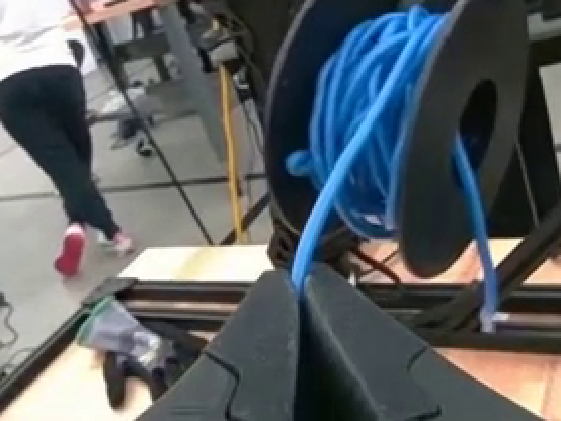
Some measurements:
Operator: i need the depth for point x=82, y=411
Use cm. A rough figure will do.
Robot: It's 72 cm away.
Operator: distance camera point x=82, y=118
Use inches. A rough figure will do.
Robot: I'd say 112 in.
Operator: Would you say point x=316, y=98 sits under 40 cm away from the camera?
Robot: Yes
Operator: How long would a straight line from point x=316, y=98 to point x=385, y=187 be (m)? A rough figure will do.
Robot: ~0.03 m
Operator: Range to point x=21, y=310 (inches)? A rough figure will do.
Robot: Around 108 in.
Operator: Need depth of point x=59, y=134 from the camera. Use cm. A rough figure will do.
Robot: I'd estimate 273 cm.
